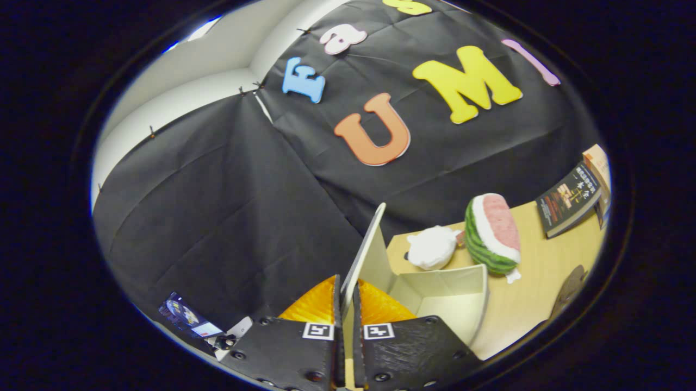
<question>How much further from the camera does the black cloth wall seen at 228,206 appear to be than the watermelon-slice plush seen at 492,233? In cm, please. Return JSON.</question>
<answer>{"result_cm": 36.4}</answer>
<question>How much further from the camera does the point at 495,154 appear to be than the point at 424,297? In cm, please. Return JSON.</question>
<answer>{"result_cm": 12.1}</answer>
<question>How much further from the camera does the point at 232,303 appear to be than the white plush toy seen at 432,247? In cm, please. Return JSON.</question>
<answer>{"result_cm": 9.8}</answer>
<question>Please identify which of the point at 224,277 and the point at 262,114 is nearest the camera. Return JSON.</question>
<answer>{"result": "point at 224,277"}</answer>
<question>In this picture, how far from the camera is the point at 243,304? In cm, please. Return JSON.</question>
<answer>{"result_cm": 57.2}</answer>
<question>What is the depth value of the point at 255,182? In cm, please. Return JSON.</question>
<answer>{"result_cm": 77.1}</answer>
